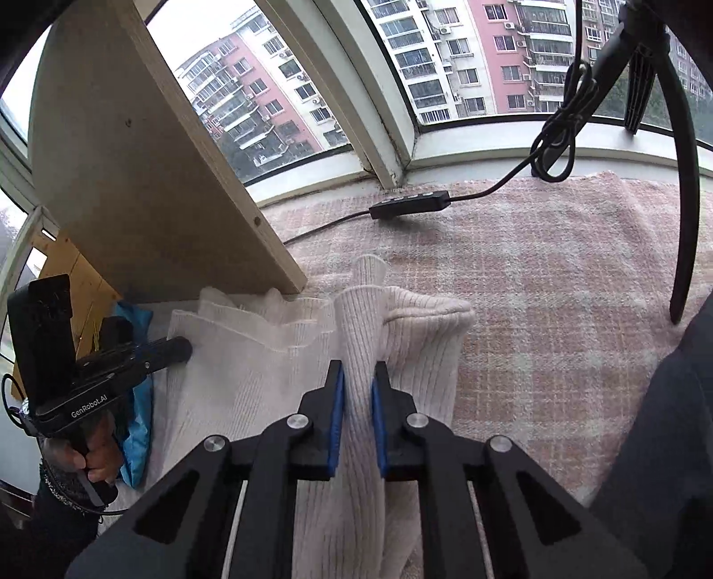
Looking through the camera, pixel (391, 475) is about 2.6 inches away.
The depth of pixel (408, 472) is 2.6 inches.
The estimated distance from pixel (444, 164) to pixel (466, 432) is 8.6 inches.
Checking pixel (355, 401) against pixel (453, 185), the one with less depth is pixel (355, 401).
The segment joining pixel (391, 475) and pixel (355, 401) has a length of 1.8 inches.
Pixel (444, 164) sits 8.8 inches from the camera.
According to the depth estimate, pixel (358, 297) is 5.3 inches from the camera.
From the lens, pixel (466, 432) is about 5.5 inches away.
